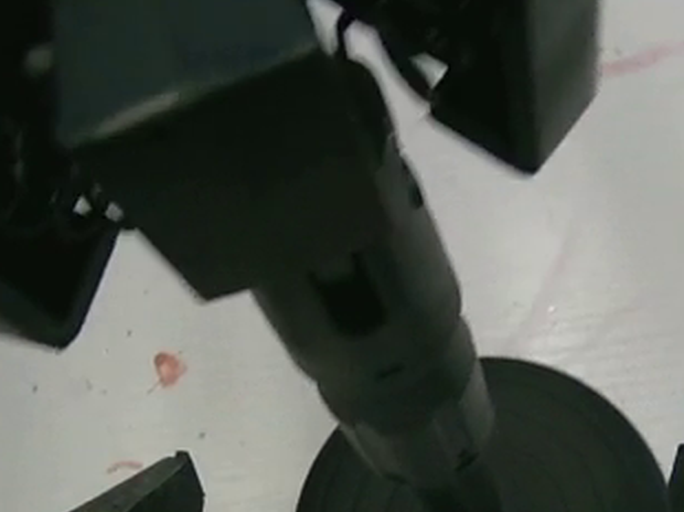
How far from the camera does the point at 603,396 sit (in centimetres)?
24.7

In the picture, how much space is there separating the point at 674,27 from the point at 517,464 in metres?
0.18

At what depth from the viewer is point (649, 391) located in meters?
0.25

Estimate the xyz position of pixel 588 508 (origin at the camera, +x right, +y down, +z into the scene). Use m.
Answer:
(0.068, 0.070, 0.228)

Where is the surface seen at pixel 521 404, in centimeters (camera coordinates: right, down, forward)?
(5.3, 4.4, 25.0)

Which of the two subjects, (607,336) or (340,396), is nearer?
(340,396)

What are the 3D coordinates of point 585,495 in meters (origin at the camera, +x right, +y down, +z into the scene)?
(0.068, 0.066, 0.230)

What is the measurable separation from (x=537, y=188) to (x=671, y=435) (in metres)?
0.10

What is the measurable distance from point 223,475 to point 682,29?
0.743ft

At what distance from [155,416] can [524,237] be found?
135 millimetres

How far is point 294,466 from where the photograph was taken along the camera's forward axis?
0.27m

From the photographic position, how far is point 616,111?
305mm

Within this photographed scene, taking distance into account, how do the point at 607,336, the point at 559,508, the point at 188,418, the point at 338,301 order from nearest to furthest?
the point at 338,301 < the point at 559,508 < the point at 607,336 < the point at 188,418

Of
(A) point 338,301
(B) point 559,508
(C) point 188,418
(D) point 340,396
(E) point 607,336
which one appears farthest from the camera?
(C) point 188,418

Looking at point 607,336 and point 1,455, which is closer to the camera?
point 607,336

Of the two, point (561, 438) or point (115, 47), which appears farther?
point (561, 438)

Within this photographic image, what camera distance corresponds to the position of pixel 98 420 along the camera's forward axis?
293 mm

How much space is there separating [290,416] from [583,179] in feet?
0.42

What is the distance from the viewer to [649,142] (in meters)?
0.30

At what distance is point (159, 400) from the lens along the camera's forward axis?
11.44 inches

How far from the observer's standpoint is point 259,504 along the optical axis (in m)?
0.27

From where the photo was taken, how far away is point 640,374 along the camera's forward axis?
256 millimetres

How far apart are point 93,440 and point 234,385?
0.161ft
